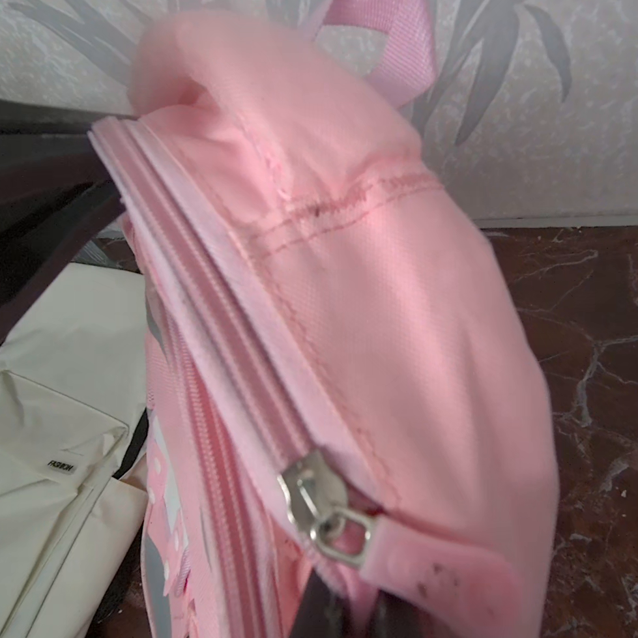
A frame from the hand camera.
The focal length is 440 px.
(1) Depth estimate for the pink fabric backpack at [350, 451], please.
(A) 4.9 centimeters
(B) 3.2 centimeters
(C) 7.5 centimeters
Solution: (C)
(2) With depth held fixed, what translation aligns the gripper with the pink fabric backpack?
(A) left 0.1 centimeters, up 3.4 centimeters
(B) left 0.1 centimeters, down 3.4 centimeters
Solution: (A)
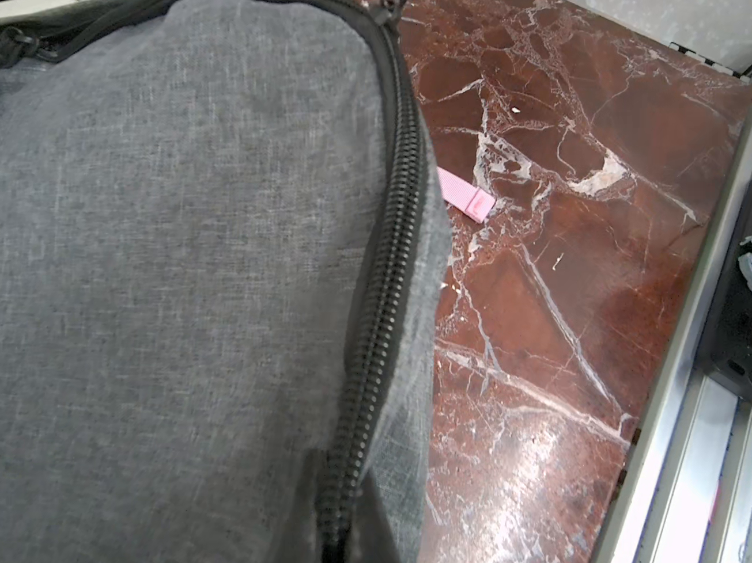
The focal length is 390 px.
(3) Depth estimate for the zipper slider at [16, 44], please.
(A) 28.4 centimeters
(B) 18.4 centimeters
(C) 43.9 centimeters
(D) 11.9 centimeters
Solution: (B)
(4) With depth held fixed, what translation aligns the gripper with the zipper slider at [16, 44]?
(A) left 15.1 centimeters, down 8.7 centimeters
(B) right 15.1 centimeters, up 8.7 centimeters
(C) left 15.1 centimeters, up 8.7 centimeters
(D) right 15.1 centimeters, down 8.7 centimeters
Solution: (C)
